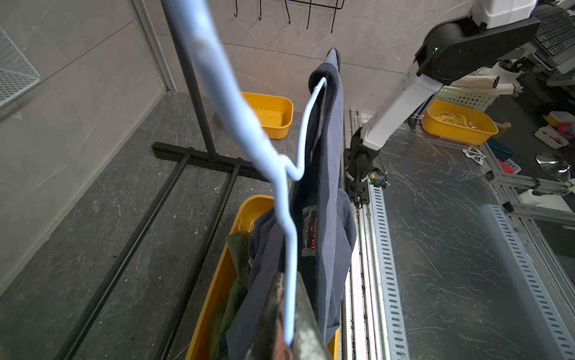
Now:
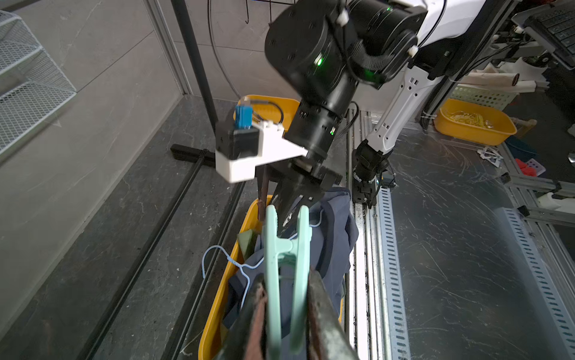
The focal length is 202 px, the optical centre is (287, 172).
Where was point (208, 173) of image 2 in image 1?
[194, 173]
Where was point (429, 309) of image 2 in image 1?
[425, 308]
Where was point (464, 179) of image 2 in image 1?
[452, 177]
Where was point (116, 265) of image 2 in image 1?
[88, 275]
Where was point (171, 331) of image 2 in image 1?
[152, 348]
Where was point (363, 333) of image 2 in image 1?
[360, 336]
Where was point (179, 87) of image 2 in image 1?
[162, 82]
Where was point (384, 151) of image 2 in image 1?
[378, 148]
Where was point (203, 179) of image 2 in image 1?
[188, 179]
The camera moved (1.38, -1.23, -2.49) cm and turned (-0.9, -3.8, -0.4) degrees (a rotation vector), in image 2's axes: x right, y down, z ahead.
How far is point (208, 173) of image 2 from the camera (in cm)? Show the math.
Same point in image 1: (194, 173)
Lens distortion: small
Without the rotation = (194, 173) rotated by (0.9, 3.8, 0.4) degrees = (210, 169)
Parallax in y = 169 - 173 = -4 px, too small to triangulate
Estimated depth ≈ 65.2 cm
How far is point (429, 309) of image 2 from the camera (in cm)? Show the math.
Same point in image 1: (425, 308)
Lens distortion: small, but non-square pixels can throw off triangulation
Estimated depth ≈ 46.5 cm
